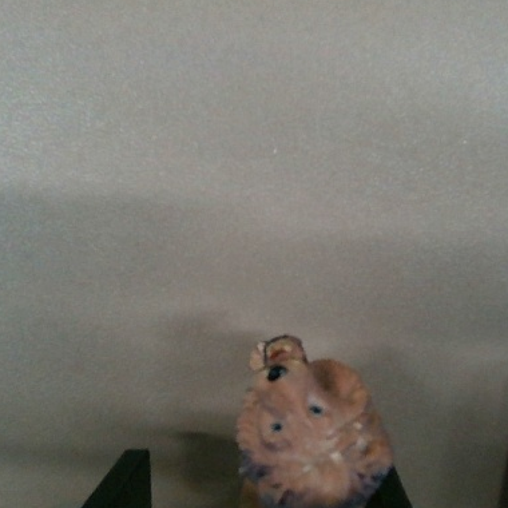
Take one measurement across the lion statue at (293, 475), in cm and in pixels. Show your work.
Actual span ≈ 3.1 cm
Opposite edges: (238, 475), (387, 475)
Span in pixels = 387 - 238 = 149 px
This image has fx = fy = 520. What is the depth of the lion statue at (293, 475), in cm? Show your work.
Distance = focal length · actual span / span in pixels = 520 · 3.1 / 149 = 10.8 cm
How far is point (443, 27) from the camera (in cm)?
14.8
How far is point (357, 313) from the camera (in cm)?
16.2
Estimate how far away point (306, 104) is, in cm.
14.9
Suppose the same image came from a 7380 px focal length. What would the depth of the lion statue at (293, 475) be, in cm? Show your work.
Distance = focal length · actual span / span in pixels = 7380 · 3.1 / 149 = 153.5 cm
